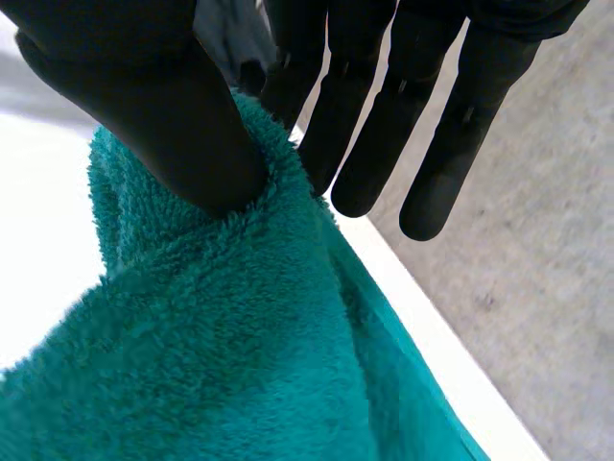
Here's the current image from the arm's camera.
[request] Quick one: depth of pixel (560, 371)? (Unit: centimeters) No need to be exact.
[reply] 51 centimeters
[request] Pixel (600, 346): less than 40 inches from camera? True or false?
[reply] True
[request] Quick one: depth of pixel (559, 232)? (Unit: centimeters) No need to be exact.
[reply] 52 centimeters
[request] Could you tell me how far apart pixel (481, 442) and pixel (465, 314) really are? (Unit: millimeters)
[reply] 197 millimeters
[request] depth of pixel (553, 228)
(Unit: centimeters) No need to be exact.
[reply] 52 centimeters
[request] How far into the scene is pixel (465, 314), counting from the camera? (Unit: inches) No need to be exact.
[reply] 23 inches
